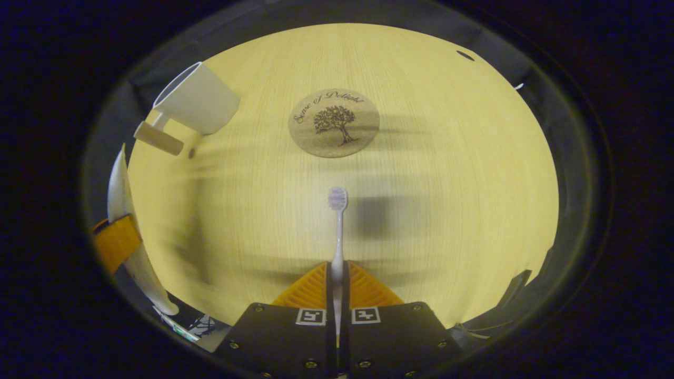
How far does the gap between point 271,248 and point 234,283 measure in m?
0.09

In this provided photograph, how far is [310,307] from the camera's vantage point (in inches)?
2.96

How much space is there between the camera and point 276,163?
0.536 ft

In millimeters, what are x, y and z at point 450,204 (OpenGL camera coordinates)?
(114, -12, -143)

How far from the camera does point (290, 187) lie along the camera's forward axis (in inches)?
6.26

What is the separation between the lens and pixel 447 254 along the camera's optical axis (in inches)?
5.40

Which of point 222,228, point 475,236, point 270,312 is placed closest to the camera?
point 270,312

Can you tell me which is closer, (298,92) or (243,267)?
(243,267)

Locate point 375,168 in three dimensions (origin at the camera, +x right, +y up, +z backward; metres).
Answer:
(0.035, 0.028, -0.155)

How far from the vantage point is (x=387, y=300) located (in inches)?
3.15

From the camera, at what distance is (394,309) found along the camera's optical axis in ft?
0.21

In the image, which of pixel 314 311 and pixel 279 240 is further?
pixel 279 240

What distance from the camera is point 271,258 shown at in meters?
0.15

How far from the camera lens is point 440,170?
0.486ft

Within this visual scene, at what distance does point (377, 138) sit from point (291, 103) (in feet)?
0.37

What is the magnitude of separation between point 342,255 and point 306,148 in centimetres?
12.1

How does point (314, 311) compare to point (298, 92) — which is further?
point (298, 92)

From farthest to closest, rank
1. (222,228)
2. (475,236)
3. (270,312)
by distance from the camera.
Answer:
(222,228) → (475,236) → (270,312)

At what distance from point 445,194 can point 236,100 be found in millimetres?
292

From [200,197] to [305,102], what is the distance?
0.627ft

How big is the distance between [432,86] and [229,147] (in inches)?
11.32

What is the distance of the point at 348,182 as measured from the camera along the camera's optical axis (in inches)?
6.11

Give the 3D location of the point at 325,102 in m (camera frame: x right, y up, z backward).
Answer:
(-0.014, 0.117, -0.166)
